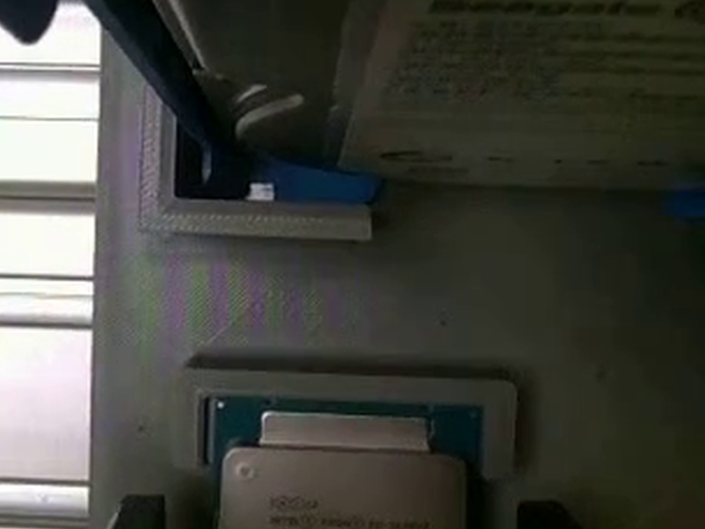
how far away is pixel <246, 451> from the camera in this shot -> 15.5 centimetres
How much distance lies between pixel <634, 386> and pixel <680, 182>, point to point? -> 4.1 centimetres
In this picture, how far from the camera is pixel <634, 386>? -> 16.9 centimetres
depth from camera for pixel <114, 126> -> 16.4 centimetres
